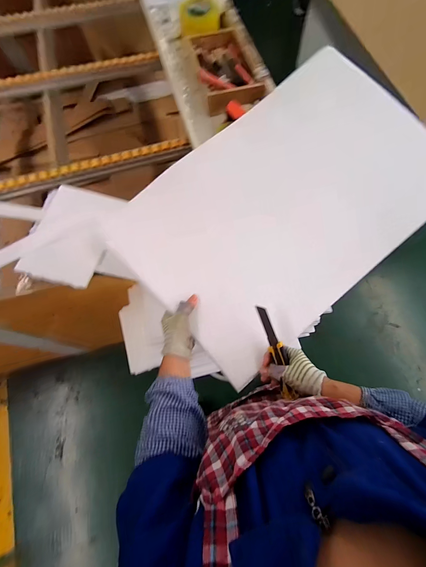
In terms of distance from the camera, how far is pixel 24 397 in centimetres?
137.2

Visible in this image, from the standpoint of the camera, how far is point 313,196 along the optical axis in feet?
2.130

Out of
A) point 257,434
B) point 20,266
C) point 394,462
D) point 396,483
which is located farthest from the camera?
point 20,266

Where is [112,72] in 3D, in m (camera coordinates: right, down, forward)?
(-0.627, -1.322, 1.702)

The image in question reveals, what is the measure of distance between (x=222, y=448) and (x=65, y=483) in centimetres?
140.4

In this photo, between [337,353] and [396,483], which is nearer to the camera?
[396,483]

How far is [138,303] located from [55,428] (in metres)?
1.069

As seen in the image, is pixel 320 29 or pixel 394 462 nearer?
pixel 394 462

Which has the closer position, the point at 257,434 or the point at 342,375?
the point at 257,434

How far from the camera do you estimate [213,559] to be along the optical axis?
0.185 m

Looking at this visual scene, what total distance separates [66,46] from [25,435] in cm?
229.9

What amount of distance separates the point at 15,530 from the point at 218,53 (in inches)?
82.05

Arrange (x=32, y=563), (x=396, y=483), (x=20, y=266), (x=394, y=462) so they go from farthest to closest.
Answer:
(x=32, y=563) > (x=20, y=266) > (x=394, y=462) > (x=396, y=483)

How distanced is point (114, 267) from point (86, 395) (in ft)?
3.368

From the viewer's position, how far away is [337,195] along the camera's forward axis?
1.998 ft

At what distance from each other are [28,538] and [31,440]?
0.399 meters

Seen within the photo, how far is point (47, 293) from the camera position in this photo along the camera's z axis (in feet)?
2.774

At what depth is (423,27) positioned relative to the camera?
1240 millimetres

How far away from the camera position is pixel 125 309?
772 millimetres

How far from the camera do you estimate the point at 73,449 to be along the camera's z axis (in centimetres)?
126.4

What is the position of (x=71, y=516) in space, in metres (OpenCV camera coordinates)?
(-0.654, 1.083, 1.168)

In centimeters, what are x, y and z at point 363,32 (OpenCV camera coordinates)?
(81.9, -136.0, 144.2)

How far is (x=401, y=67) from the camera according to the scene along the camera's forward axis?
1.347m
